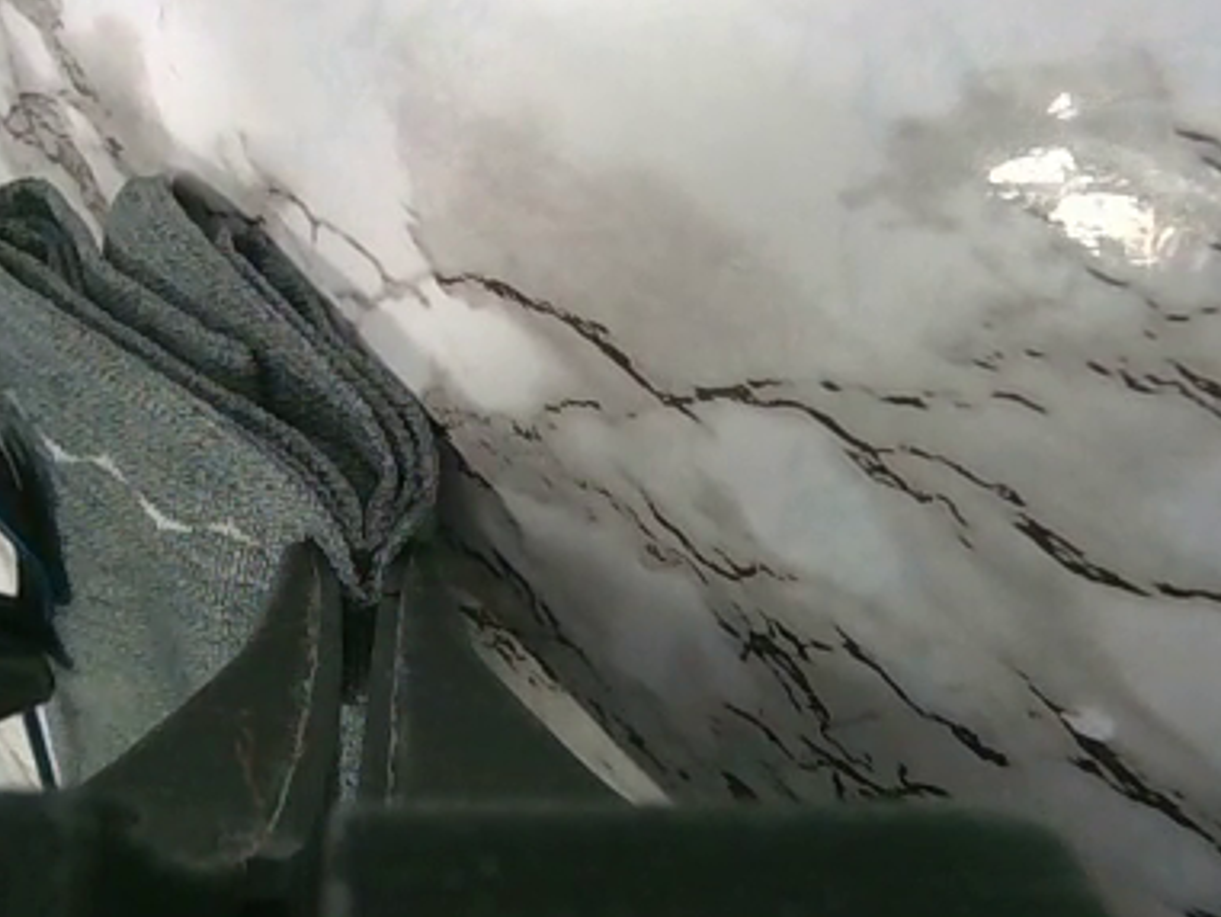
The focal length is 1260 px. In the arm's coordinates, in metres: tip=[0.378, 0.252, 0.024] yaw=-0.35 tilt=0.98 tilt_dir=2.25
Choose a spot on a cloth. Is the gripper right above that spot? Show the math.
Cloth: at (197, 415)
Spot straight below the gripper: (445, 545)
Error right in the picture: about -0.022 m
Error up in the picture: about 0.016 m
Picture right, in the arm's axes = (cos(yaw), sin(yaw)) = (cos(-0.35), sin(-0.35)) = (0.939, -0.343)
Picture up, in the arm's axes = (-sin(yaw), cos(yaw)) = (0.343, 0.939)
Move = error right * picture right + error up * picture up = -0.022 * (0.939, -0.343) + 0.016 * (0.343, 0.939) = (-0.015, 0.023) m
New position = tip + move = (0.378, 0.252) + (-0.015, 0.023) = (0.363, 0.275) m
Length of the move = sqrt((-0.015)^2 + 0.023^2) = 0.027 m
Lined up (within 0.02 m)? 0.027 >= 0.02, so no
